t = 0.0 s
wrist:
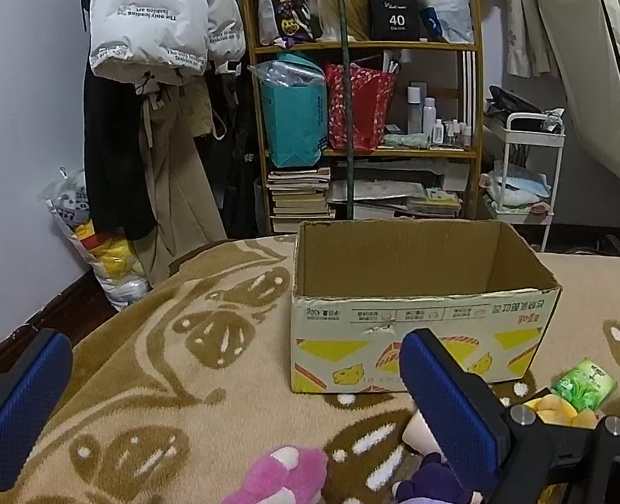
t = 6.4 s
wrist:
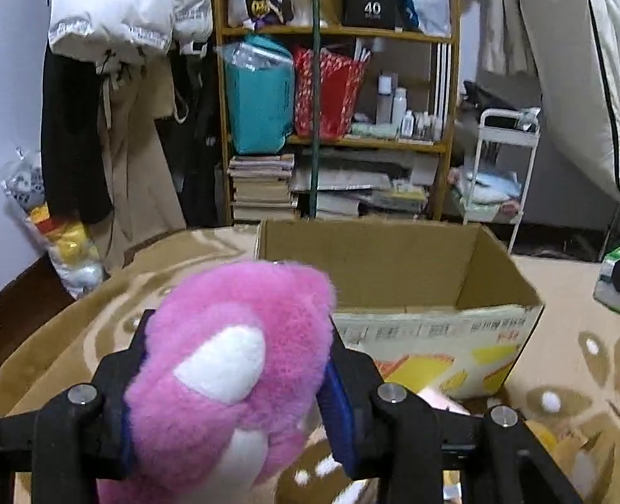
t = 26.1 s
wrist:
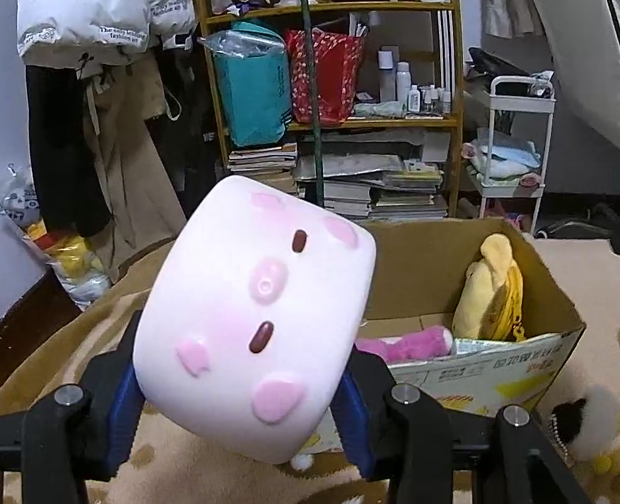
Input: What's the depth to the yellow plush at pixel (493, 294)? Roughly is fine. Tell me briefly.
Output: The depth is 28 cm.
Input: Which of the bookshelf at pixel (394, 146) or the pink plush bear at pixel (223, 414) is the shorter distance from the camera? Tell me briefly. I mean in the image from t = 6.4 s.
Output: Should be the pink plush bear.
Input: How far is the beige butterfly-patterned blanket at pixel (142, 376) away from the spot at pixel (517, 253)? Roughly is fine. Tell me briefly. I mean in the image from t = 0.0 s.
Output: Looks like 42 cm.
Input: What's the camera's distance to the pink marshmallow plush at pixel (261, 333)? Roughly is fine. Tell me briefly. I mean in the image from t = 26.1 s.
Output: Roughly 8 cm from the viewpoint.
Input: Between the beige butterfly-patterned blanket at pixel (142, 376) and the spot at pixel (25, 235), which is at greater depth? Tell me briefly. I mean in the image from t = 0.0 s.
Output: It would be the spot at pixel (25, 235).
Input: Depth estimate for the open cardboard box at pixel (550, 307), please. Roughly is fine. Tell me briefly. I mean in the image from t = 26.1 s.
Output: The open cardboard box at pixel (550, 307) sits about 25 cm away.
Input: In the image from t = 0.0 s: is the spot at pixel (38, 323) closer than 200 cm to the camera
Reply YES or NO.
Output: YES
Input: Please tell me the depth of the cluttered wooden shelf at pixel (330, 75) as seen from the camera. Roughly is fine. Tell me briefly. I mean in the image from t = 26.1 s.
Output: Close to 93 cm.
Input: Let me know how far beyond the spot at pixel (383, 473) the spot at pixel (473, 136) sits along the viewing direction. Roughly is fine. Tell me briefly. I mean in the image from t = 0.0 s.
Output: It's 82 cm farther away.
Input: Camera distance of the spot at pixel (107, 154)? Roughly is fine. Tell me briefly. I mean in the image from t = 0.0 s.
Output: Roughly 91 cm.
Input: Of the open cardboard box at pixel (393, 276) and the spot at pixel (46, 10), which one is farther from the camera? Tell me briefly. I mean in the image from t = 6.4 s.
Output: It's the spot at pixel (46, 10).
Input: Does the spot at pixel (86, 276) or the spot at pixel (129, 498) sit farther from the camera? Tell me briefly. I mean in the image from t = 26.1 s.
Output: Farther: the spot at pixel (86, 276)
